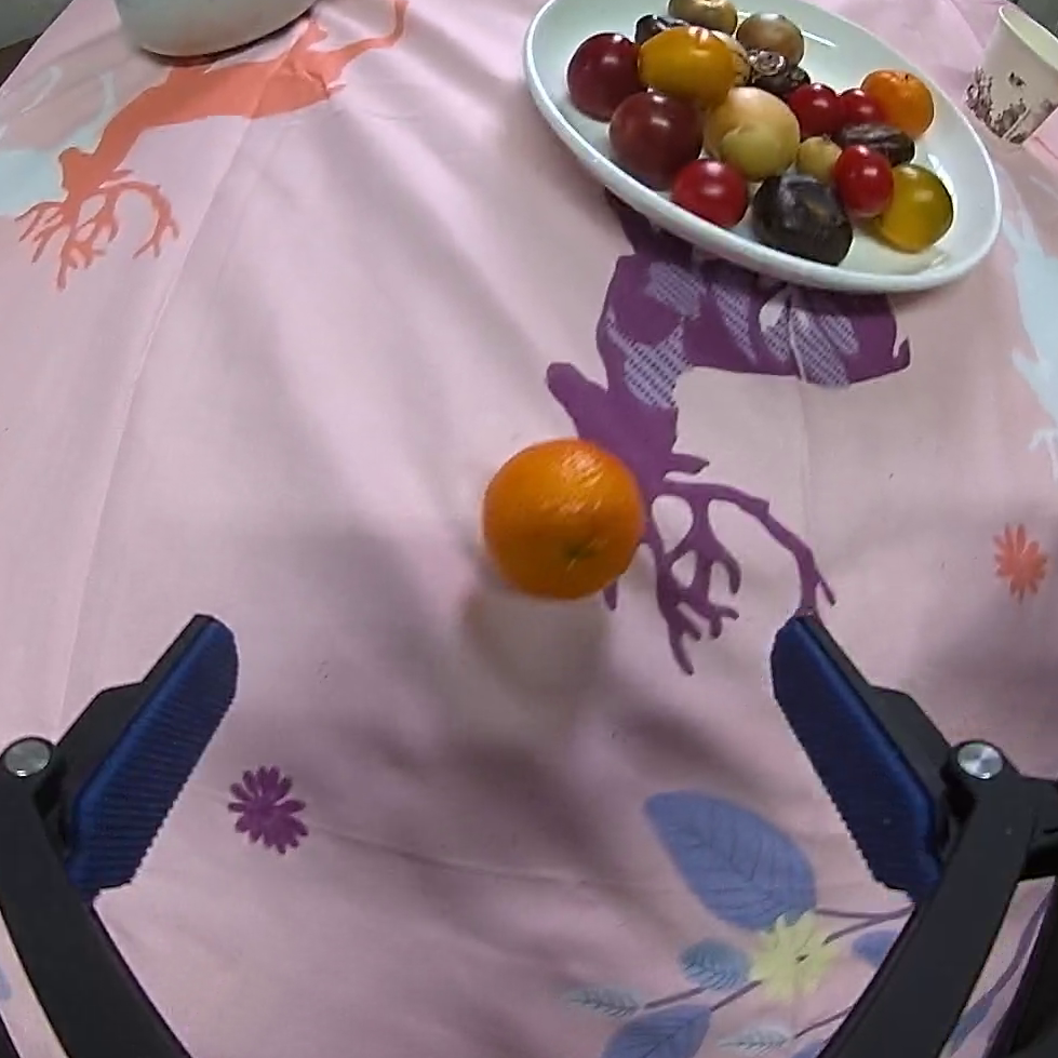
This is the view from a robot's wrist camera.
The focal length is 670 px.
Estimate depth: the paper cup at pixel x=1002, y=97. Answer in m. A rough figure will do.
Around 0.29 meters.

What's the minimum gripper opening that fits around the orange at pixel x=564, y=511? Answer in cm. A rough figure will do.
Around 4 centimeters.

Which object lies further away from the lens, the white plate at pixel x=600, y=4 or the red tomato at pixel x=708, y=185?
The white plate.

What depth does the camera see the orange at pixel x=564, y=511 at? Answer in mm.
Around 173 millimeters.

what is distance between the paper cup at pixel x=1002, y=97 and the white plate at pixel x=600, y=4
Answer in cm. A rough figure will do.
Around 26 centimeters.

